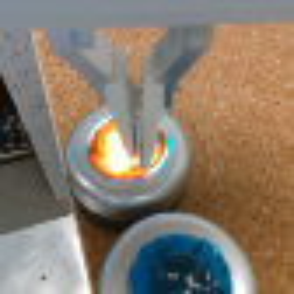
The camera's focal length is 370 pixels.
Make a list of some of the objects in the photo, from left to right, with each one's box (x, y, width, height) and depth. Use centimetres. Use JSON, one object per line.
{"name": "silver metal canister", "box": [66, 108, 123, 112], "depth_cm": 18.6}
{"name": "silver blue round container", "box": [98, 214, 158, 80], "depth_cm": 15.7}

